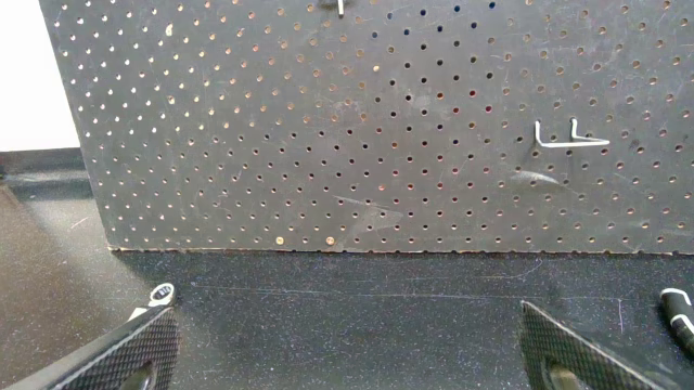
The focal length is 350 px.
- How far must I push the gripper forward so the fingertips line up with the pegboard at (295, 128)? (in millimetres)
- 237 millimetres forward.
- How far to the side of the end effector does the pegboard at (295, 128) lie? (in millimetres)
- Estimate: 56 millimetres left.
